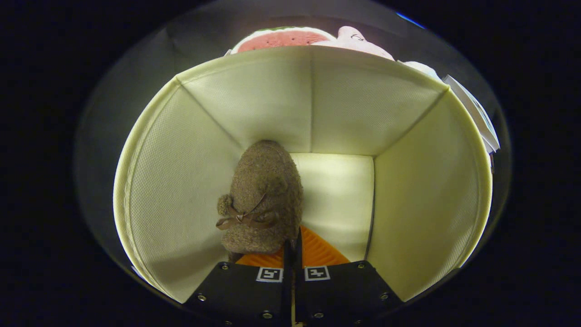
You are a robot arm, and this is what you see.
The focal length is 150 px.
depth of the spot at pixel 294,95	10cm
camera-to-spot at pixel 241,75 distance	8cm
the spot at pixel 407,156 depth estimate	11cm
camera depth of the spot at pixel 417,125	9cm
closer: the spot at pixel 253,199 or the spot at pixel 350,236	the spot at pixel 253,199
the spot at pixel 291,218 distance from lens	12cm
